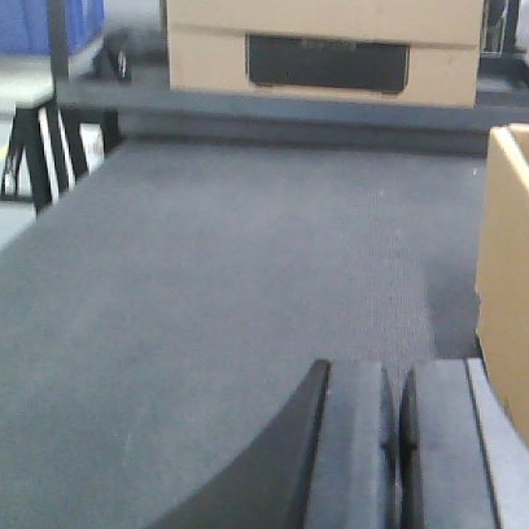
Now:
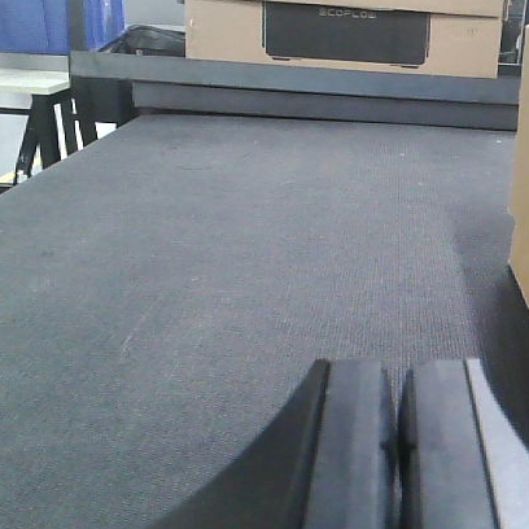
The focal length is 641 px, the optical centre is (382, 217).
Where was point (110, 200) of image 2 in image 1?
[104, 262]
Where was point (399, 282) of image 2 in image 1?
[376, 356]
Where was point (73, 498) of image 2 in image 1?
out of view
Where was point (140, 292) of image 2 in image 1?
[137, 380]
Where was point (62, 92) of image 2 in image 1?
[47, 104]
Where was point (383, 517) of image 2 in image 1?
on the gripper
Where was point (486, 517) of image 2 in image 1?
on the gripper
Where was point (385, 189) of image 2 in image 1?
[365, 238]
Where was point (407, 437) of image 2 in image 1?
on the gripper
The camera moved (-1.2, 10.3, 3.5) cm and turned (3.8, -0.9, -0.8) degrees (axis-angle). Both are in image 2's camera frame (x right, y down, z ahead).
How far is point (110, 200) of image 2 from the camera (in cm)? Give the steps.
Match in image 1: (104, 262)
Lens distortion: small
Corrected for the turn = (104, 262) rotated by (-3.8, 0.9, 0.8) degrees = (113, 301)
Shift in y = 301 − 200 = 101 px
Pixels from centre = 301 − 217 = 84 px
Depth = (focal length × move down − pixels from centre × move ahead) / shift = (641 × 10.3 − 84 × 3.5) / 101 = (6602.3 − 294) / 101 = 6308.3 / 101 = 62.5 cm
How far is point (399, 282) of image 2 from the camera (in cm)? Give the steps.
Match in image 1: (376, 356)
Lens distortion: small
Corrected for the turn = (376, 356) rotated by (-3.8, 0.9, 0.8) degrees = (384, 401)
Shift in y = 401 − 282 = 119 px
Pixels from centre = 401 − 217 = 184 px
Depth = (focal length × move down − pixels from centre × move ahead) / shift = (641 × 10.3 − 184 × 3.5) / 119 = (6602.3 − 644) / 119 = 5958.3 / 119 = 50.1 cm
